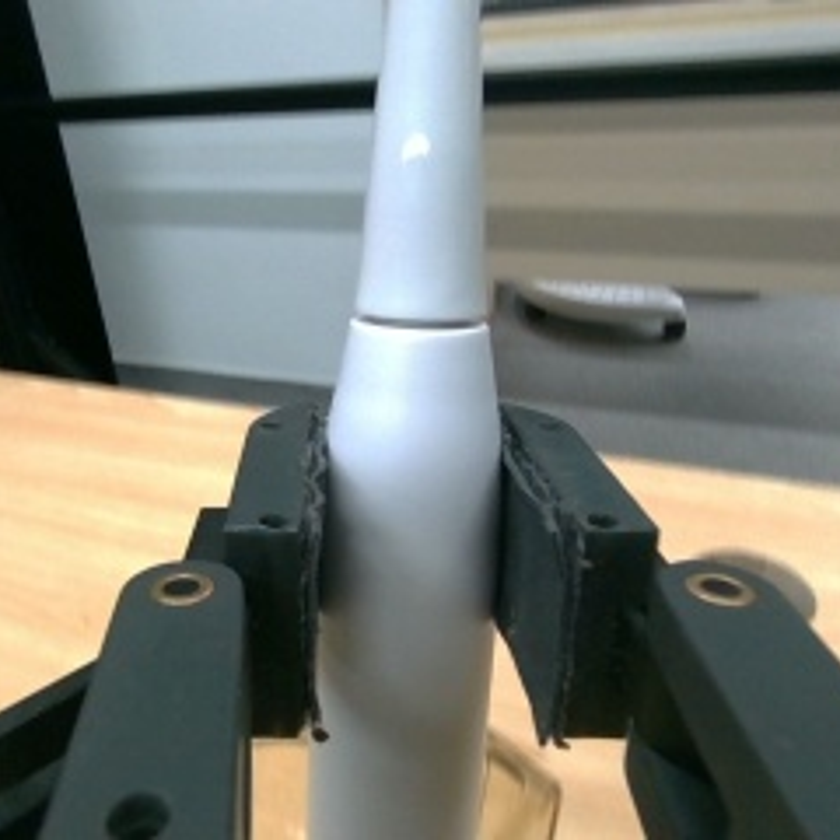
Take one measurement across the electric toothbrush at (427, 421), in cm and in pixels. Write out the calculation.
Real size ≈ 2.0 cm
Edges: (329, 417), (497, 424)
Apparent size = sqrt((497 - 329)^2 + (424 - 417)^2) = 168 px
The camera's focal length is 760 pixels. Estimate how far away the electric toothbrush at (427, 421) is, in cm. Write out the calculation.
Distance from the camera = focal length * real size / apparent size = 760 * 2.0 / 168 = 9.0 cm
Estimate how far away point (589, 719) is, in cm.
7.7
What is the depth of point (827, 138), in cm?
105.8
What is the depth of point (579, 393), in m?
1.562
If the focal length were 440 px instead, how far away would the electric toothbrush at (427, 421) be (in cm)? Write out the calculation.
Distance from the camera = focal length * real size / apparent size = 440 * 2.0 / 168 = 5.2 cm
